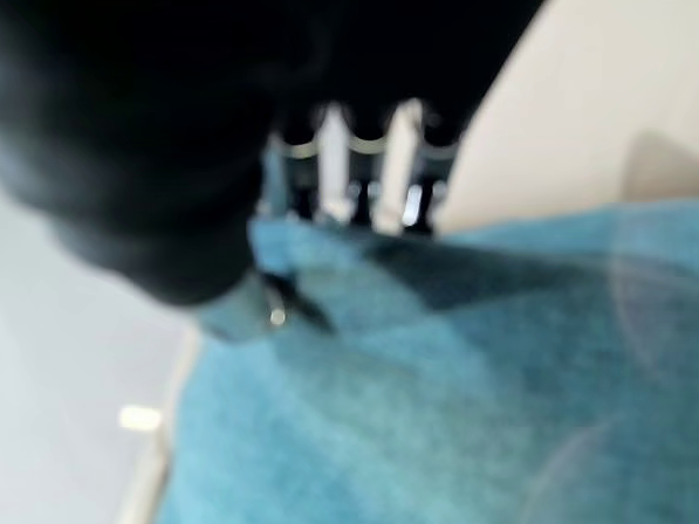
The z-distance from the camera to pixel (355, 163) is 12 cm.
Of pixel (211, 516) and pixel (157, 277), the one nearer the lens is pixel (157, 277).
Pixel (54, 121) sits 4 cm from the camera.
From pixel (211, 516) to pixel (523, 249) it is 13 cm.
Measured from the camera, pixel (523, 249) is 13 cm away.
